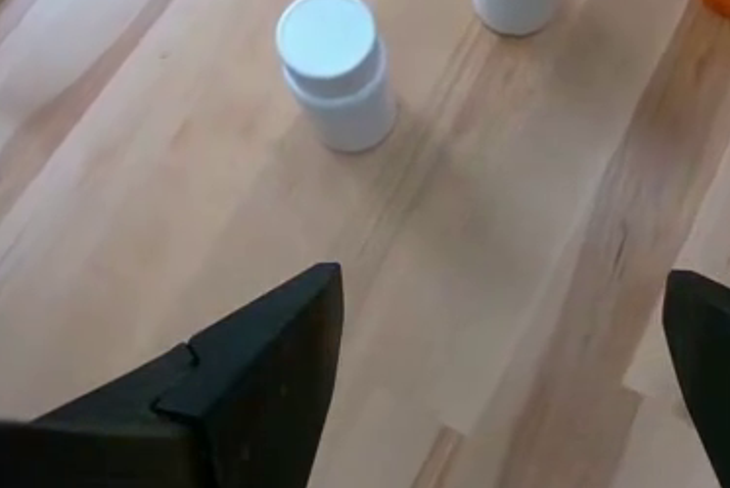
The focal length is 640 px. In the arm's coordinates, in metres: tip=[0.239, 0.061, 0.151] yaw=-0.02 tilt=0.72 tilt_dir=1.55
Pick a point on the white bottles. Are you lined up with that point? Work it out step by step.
White bottles: pixel (337, 69)
Going straight down, the gripper lands at: (482, 379)
Gap right in the image ≈ -0.052 m
Gap up in the image ≈ 0.097 m
Image right, in the arm's axes = (cos(yaw), sin(yaw)) = (cos(-0.02), sin(-0.02)) = (1.000, -0.020)
Image up, in the arm's axes = (-sin(yaw), cos(yaw)) = (0.020, 1.000)
Move = gap right * image right + gap up * image up = -0.052 * (1.000, -0.020) + 0.097 * (0.020, 1.000) = (-0.050, 0.098) m
Goal = tip + move = (0.239, 0.061) + (-0.050, 0.098) = (0.189, 0.159) m
Distance to move = sqrt((-0.050)^2 + 0.098^2) = 0.110 m
Lined up (within 0.02 m)? 0.110 >= 0.02, so no
